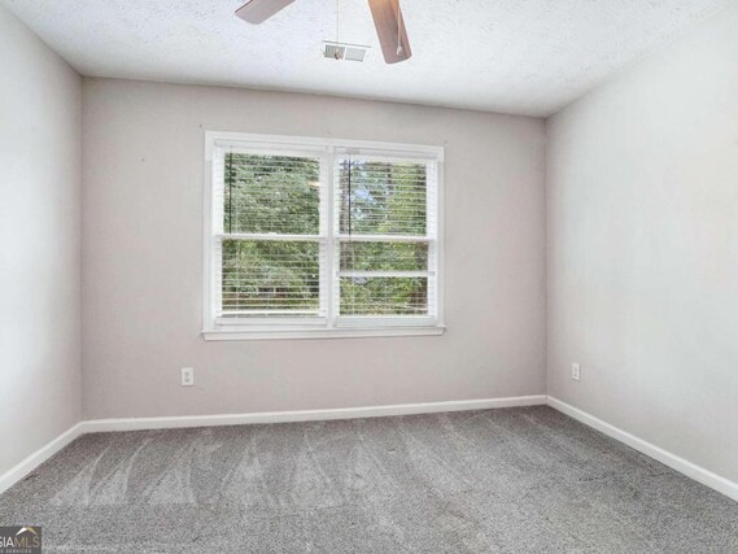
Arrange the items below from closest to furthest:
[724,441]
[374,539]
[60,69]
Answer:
[374,539], [724,441], [60,69]

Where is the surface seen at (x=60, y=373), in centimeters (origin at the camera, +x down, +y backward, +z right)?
(62, -269, -198)

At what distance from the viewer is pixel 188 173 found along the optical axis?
306cm

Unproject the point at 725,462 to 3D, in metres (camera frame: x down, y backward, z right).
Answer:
(0.95, -2.12, 1.84)

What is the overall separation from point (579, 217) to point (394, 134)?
1585 millimetres

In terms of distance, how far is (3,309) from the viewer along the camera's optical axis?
2184 millimetres

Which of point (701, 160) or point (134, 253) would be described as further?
point (134, 253)

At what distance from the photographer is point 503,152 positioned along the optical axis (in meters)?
3.53

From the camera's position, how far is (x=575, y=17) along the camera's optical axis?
224 centimetres

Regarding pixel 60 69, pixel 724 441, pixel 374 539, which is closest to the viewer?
pixel 374 539

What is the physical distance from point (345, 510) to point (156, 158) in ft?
8.64

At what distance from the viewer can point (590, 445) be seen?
271cm

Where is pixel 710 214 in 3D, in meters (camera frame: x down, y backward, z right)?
(-0.33, -2.20, 1.82)

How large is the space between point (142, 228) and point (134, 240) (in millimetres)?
99

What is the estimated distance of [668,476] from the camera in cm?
229

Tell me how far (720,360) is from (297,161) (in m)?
2.95

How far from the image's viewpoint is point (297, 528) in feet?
6.05

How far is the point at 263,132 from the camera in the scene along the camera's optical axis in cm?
315

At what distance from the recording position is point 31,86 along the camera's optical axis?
7.93 feet

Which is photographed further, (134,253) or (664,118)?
(134,253)

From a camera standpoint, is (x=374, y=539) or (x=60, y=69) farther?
(x=60, y=69)

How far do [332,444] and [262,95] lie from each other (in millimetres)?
2583

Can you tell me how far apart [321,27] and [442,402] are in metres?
2.81
